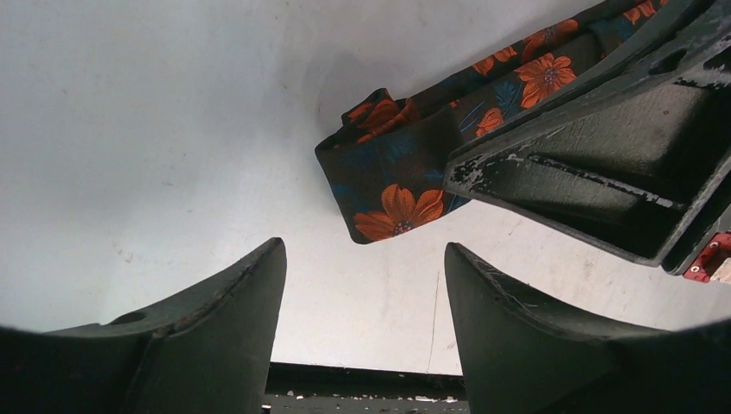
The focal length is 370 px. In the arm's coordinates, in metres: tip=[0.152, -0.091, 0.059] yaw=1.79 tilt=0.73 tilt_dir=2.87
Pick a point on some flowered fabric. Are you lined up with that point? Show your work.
Flowered fabric: at (382, 157)
Where the gripper would land, going straight down: (322, 216)
Error right in the image ≈ 0.015 m
Error up in the image ≈ 0.036 m
Image right, in the arm's axes = (cos(yaw), sin(yaw)) = (cos(1.79), sin(1.79)) = (-0.217, 0.976)
Image up, in the arm's axes = (-sin(yaw), cos(yaw)) = (-0.976, -0.217)
Move = error right × image right + error up × image up = 0.015 × (-0.217, 0.976) + 0.036 × (-0.976, -0.217) = (-0.038, 0.007) m
New position = tip + move = (0.152, -0.091) + (-0.038, 0.007) = (0.114, -0.084) m
Length of the move = √((-0.038)² + 0.007²) = 0.039 m
Lined up (within 0.02 m)? 0.039 ≥ 0.02, so no
